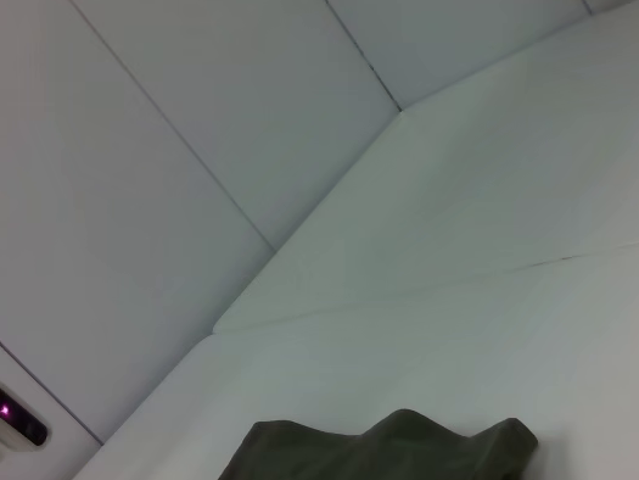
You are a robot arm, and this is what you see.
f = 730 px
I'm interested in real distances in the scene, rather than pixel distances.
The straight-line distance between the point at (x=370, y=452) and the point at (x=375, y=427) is 3.0 cm.
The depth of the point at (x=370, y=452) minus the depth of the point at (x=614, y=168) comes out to -13.6 cm.
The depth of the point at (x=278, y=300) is 95.9 cm.
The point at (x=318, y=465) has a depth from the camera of 54.2 cm.
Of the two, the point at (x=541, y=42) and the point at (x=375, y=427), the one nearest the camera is the point at (x=375, y=427).
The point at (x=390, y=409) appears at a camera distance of 56.1 cm.
